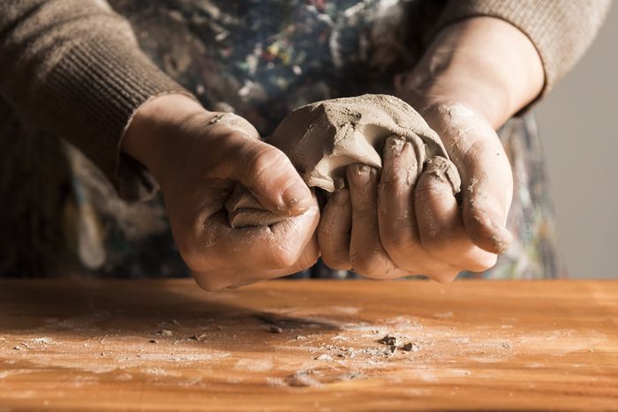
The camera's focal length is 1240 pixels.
Distance of the lump of clay at pixel (x=341, y=146) from the lens in cm? 68.3
